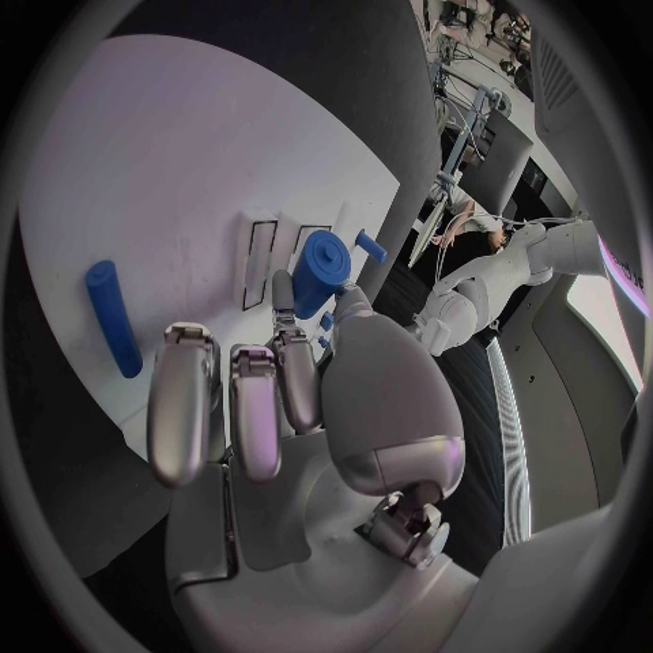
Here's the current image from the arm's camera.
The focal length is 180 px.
What distance is the point at x=204, y=250 from the camera at?
89 millimeters
Need depth of the point at x=374, y=189 from the camera.
207 millimeters
Range to the point at x=342, y=226?
192 millimeters
Where along the depth axis is the point at x=299, y=136, counting from the camera?
93 millimeters
What is the distance between the point at x=187, y=233 and the point at x=299, y=136, measured point to point?
83 millimeters
Taking depth into account, what's the distance between the point at x=342, y=226 and the point at x=236, y=188?
132 millimeters
